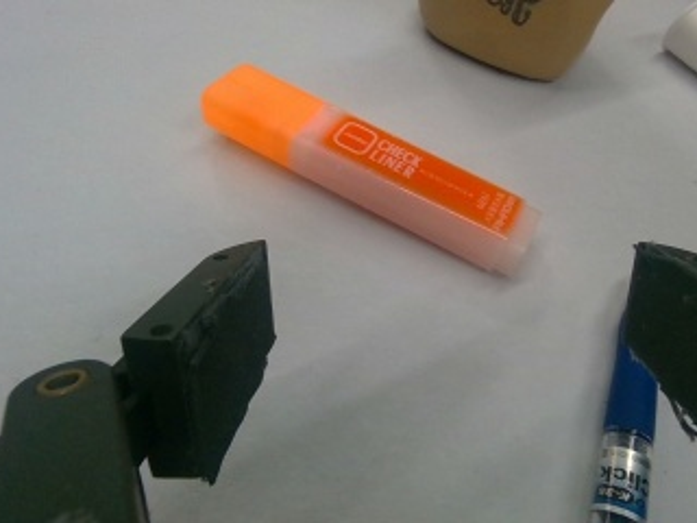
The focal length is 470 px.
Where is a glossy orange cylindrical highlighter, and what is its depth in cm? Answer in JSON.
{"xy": [351, 157], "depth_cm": 14.6}
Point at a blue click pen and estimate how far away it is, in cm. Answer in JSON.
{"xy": [624, 473], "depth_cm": 11.1}
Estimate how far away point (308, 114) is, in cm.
15.4
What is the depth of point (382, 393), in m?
0.122
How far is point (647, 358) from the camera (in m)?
0.090
